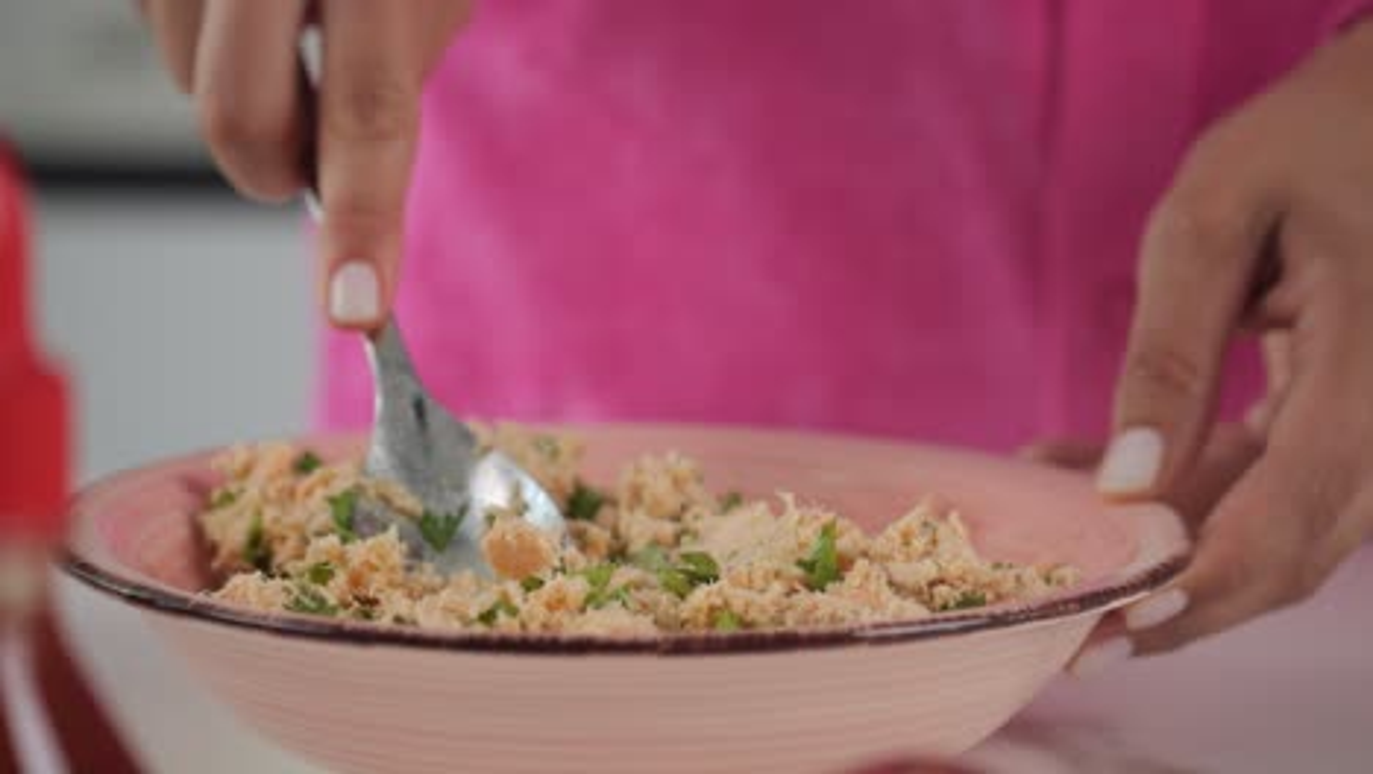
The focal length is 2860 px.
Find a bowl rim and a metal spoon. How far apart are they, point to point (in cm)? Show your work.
Bowl rim: at (620, 643), depth ≈ 46.7 cm
Metal spoon: at (429, 435), depth ≈ 60.4 cm
Gap in the image plane ≈ 5.4 cm
Depth gap = 60.4 - 46.7 = 13.7 cm
Distance = √(gap in the image plane² + depth gap²) = √(5.4² + 13.7²) = 14.7 cm
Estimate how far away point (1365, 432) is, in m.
0.60
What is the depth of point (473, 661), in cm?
47.2
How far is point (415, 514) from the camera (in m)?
0.59
